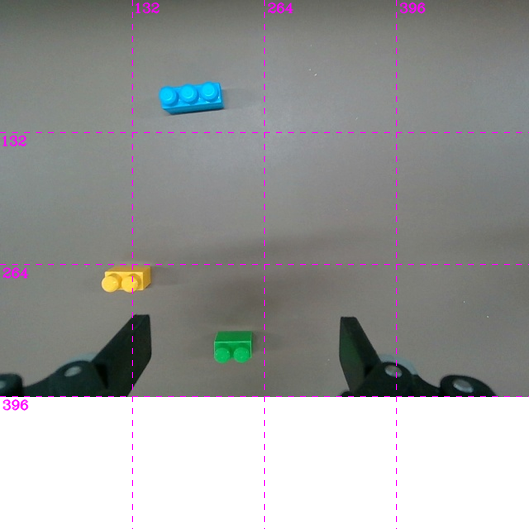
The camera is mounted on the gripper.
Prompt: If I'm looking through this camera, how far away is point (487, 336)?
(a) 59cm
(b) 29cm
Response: a

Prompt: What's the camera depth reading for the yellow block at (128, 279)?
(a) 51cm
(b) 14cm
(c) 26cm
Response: a

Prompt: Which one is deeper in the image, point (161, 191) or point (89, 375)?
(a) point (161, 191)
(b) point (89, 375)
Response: a

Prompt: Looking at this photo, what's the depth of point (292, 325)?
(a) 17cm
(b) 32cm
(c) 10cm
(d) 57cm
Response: d

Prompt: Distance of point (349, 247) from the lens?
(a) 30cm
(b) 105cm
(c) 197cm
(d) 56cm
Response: d

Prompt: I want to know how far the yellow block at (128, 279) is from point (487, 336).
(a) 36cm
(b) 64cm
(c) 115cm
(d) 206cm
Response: b

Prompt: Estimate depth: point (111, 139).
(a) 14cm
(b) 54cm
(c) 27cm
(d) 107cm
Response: b

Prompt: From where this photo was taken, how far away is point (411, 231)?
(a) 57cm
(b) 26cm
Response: a

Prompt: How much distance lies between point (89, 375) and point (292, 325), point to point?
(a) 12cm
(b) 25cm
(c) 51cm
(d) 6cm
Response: c

